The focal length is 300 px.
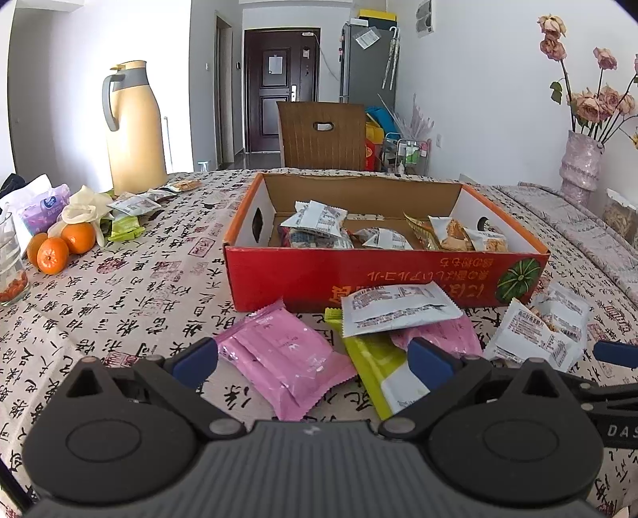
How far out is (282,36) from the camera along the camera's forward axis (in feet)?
11.677

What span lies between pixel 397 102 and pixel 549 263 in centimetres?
280.7

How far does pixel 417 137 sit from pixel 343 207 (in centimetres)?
208.6

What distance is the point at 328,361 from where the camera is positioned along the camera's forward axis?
0.201m

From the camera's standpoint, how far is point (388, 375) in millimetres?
175

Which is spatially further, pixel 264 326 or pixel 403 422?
pixel 264 326

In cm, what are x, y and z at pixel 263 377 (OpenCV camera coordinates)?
(-3.3, 7.2, 18.3)

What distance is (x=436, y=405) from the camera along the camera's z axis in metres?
0.066

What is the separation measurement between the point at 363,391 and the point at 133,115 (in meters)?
0.646

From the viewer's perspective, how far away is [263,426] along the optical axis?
0.190 ft

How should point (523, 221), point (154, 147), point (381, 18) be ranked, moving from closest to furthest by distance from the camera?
point (523, 221) → point (154, 147) → point (381, 18)

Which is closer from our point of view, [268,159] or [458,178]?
[458,178]

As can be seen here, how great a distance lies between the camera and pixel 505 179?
1.098 m

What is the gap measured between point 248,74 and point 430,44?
3239 mm

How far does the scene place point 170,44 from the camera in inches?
74.44

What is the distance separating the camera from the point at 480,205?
0.378 m

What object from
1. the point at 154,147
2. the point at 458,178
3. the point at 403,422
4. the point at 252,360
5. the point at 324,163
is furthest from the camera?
the point at 458,178

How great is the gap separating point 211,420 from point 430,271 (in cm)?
22.3

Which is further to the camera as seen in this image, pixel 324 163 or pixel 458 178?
pixel 458 178

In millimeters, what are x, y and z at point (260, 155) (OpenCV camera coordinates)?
(-785, -1642, 4176)

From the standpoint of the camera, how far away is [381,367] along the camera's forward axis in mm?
180

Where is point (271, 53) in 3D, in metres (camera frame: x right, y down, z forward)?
(-0.645, -3.296, 3.727)

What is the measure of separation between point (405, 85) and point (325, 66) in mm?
2196
